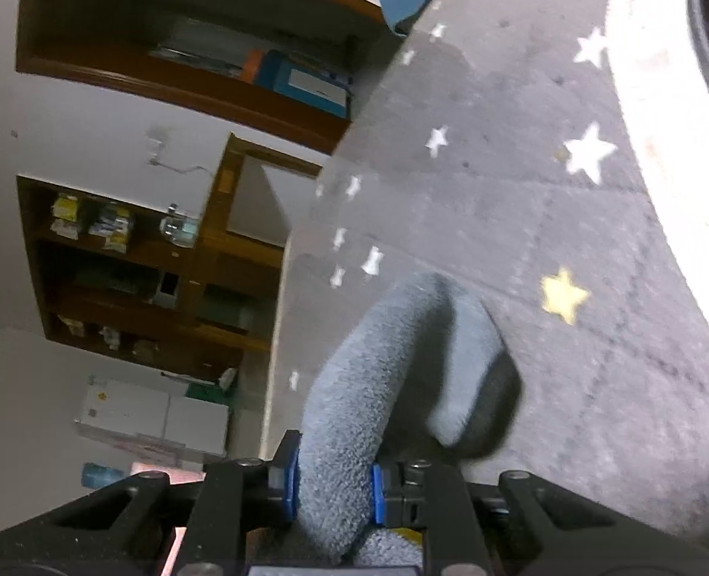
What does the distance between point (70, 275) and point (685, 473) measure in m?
4.336

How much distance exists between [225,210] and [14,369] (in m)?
3.152

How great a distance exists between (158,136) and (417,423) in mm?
2419

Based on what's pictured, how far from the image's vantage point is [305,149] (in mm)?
2285

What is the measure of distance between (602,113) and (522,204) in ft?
0.181

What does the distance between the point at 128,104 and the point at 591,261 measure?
2.402 m

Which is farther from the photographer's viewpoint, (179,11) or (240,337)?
(179,11)

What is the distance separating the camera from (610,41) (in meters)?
0.149

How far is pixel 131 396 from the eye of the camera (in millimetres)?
3590

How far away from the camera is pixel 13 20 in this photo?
4.671 feet

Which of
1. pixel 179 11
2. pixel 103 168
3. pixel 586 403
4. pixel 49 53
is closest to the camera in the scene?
pixel 586 403

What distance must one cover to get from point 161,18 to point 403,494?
429.6cm

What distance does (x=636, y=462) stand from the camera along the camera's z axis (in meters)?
0.103

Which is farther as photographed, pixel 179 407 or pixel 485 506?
pixel 179 407

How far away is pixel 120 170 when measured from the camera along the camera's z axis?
2322 millimetres

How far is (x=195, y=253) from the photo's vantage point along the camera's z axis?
1.785m

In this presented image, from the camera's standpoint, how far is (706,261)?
3.92 inches

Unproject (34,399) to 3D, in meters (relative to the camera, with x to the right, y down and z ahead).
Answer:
(-2.930, 0.942, 3.252)

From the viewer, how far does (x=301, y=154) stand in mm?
2305

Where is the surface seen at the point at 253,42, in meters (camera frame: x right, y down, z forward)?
(-0.848, -2.194, 3.477)

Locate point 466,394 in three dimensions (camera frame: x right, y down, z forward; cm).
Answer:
(4.1, 3.8, 15.8)

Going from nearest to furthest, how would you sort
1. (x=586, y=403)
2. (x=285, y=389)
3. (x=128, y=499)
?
(x=128, y=499), (x=586, y=403), (x=285, y=389)

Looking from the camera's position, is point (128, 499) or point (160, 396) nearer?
point (128, 499)
